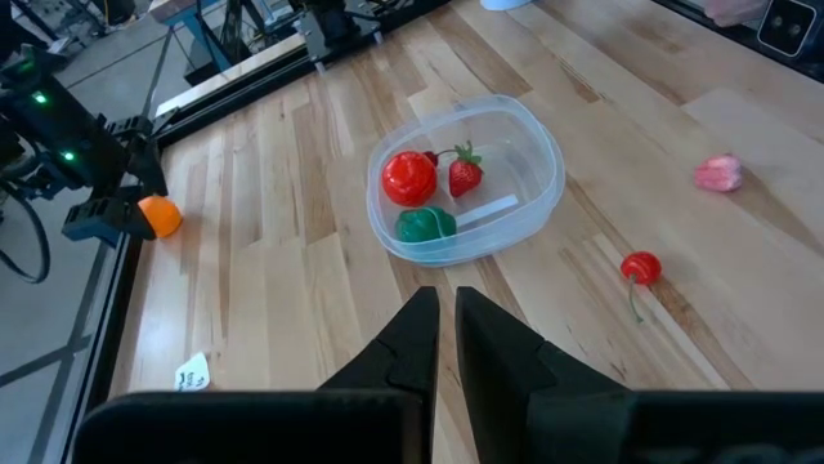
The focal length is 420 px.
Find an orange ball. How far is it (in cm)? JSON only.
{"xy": [159, 208], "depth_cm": 51.9}
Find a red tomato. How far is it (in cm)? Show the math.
Position in the image: (410, 174)
Endpoints: (390, 198), (428, 160)
Apparent size = √((428 - 390)² + (198 - 160)²) = 54 px
Real size ≈ 5.2 cm
Distance from the camera = focal length × real size / apparent size = 420 × 5.2 / 54 = 40.4 cm
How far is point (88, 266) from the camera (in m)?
2.220
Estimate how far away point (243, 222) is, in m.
0.506
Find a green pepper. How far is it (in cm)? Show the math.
Position in the image: (425, 224)
Endpoints: (395, 229), (453, 218)
Apparent size = √((453 - 395)² + (229 - 218)²) = 59 px
Real size ≈ 5.2 cm
Distance from the camera = focal length × real size / apparent size = 420 × 5.2 / 59 = 37.0 cm
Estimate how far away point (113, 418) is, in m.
0.035
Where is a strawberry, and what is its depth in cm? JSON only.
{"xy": [465, 169], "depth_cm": 39.5}
